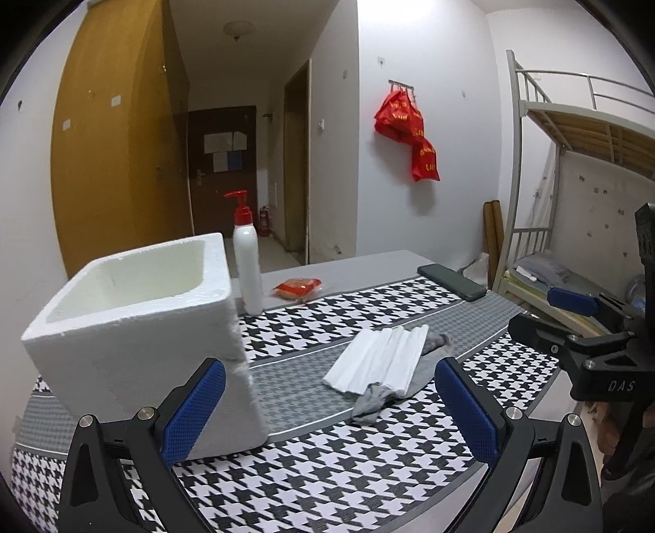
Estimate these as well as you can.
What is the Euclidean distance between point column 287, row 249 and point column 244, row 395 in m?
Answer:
Roughly 2.93 meters
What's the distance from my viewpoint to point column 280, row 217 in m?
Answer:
Roughly 3.07 meters
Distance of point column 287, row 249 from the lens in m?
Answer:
Roughly 3.02 meters
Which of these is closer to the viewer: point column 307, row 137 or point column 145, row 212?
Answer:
Point column 145, row 212
